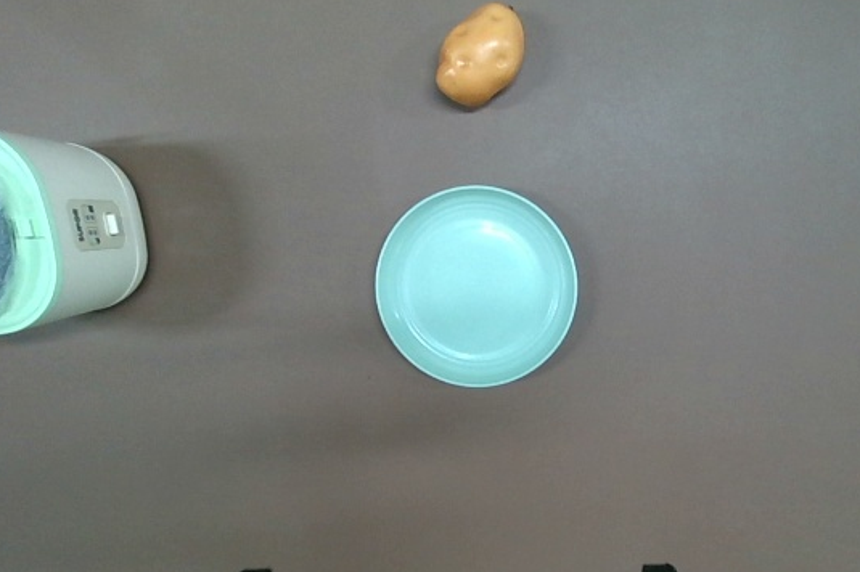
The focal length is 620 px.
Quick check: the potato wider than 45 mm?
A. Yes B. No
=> A
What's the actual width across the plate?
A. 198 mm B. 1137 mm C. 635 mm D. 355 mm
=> A
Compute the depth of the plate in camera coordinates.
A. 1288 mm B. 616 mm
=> B
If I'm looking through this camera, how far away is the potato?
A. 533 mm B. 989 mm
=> A
